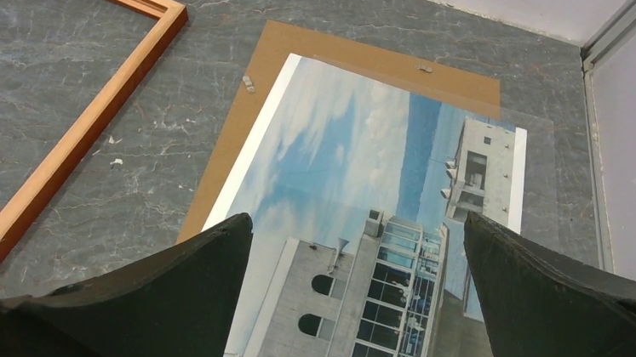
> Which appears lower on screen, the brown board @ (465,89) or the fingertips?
the fingertips
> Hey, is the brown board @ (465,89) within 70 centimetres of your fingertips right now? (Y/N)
Y
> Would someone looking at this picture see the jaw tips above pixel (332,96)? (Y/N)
N
